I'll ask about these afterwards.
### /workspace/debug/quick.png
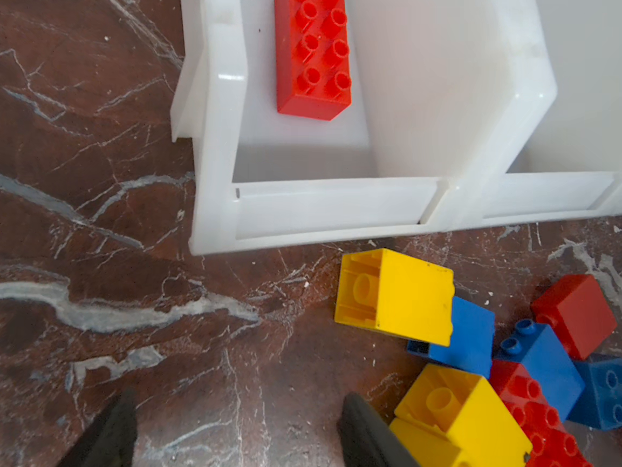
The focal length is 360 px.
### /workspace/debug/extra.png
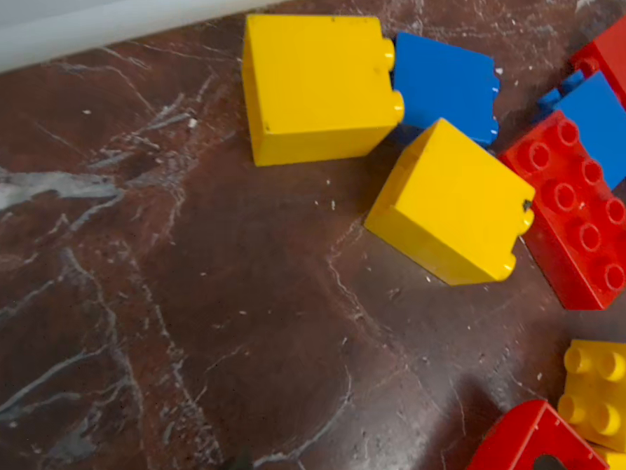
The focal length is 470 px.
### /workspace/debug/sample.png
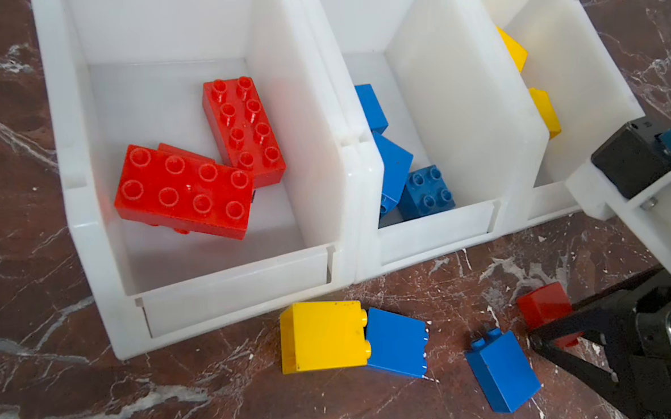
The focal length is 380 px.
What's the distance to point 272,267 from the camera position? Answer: ~7 inches
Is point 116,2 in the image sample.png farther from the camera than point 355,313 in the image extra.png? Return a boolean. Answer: True
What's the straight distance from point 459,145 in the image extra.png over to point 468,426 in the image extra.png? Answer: ~4 inches
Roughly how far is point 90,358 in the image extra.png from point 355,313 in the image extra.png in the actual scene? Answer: ~3 inches
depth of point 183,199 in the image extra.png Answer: ~6 inches
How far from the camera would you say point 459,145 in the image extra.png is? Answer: ~5 inches
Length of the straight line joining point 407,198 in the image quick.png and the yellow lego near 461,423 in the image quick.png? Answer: ~4 inches
